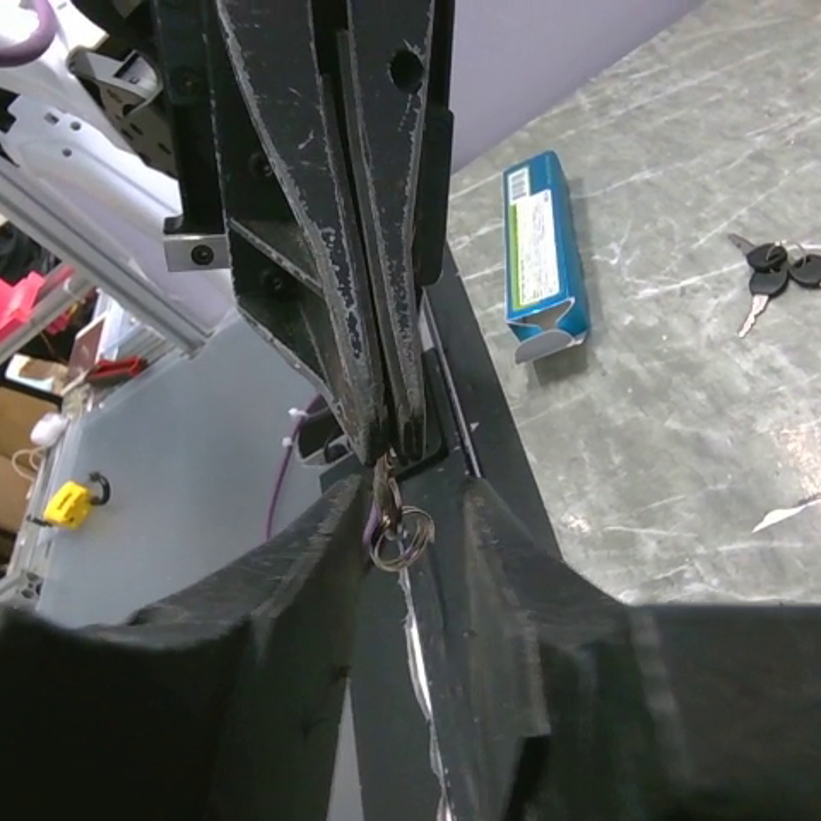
Would someone who claims the key at pixel [813, 272] lies left of the image centre be mistaken?
yes
Pushing the small blue box at pixel [548, 300] rightward: does that bring it nearer the image centre?
no
